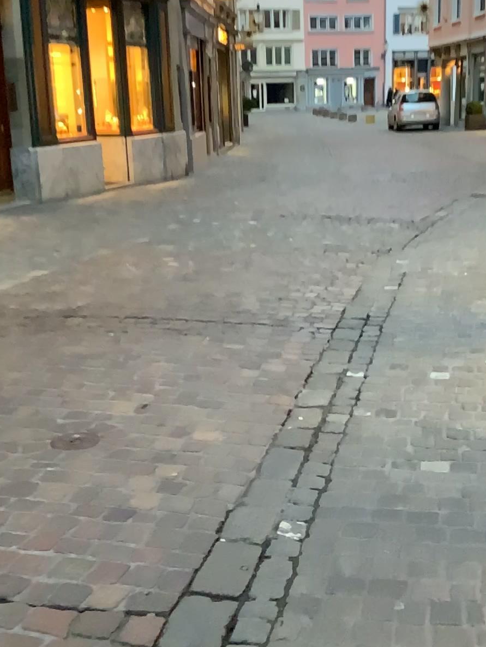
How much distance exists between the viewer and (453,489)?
111 inches

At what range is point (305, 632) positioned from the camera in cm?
214

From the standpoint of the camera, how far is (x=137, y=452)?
3187 millimetres

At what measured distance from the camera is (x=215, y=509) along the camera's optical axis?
278cm

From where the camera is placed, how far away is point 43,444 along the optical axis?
326 centimetres

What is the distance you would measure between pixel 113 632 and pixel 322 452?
1213 mm

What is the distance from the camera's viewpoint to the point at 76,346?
447 cm

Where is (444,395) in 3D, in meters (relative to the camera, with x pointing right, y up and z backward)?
(0.86, -0.31, -3.66)

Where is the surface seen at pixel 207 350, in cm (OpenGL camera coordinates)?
(-18, -13, -436)

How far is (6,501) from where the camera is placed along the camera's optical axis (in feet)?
9.27

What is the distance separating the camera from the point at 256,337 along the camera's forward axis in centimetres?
457

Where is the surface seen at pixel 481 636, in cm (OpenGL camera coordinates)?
(56, -74, -205)

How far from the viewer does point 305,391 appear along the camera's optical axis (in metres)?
3.80
